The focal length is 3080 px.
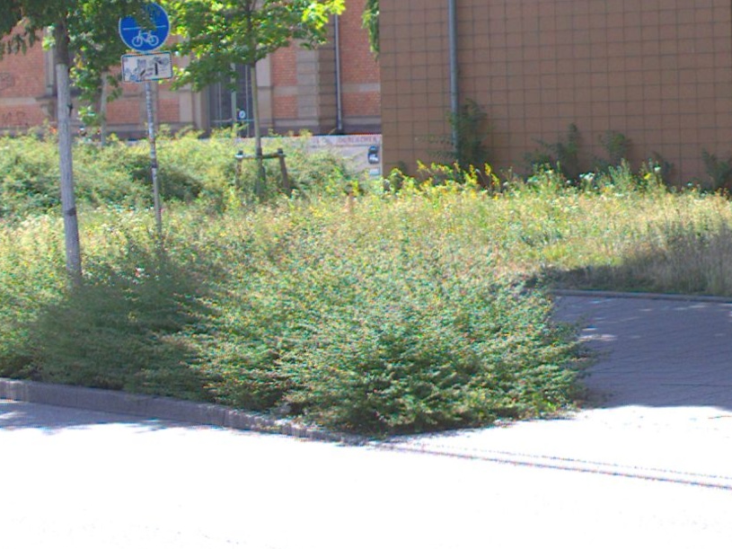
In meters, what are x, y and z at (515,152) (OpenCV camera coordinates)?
(2.16, -1.75, 44.14)

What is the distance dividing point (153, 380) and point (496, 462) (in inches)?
167

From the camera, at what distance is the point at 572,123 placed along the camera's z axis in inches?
1714

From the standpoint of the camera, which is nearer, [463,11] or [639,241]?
[639,241]

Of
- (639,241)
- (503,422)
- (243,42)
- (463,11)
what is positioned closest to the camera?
(503,422)

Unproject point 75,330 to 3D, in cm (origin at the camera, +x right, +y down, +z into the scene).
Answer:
(-192, 37, 2040)

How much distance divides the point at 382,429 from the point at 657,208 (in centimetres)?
1746

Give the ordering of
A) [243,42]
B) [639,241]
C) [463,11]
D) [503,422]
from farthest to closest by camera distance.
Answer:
1. [463,11]
2. [243,42]
3. [639,241]
4. [503,422]

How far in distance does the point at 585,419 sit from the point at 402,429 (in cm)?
111

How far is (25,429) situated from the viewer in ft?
60.9

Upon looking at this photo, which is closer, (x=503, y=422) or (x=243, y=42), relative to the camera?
(x=503, y=422)

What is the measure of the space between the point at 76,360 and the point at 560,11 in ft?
76.4

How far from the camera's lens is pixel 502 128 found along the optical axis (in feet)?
145

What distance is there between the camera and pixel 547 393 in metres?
17.7

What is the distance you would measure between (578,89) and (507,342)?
84.1 feet

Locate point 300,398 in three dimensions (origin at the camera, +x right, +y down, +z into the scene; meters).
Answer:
(-0.39, 0.73, 18.28)

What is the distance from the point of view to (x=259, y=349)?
18.2 metres

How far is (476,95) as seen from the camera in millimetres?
44727

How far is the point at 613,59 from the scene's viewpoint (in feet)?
141

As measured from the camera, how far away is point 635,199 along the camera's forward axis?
35.9 meters

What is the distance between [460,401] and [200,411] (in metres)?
2.19

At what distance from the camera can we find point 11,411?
20.1 metres
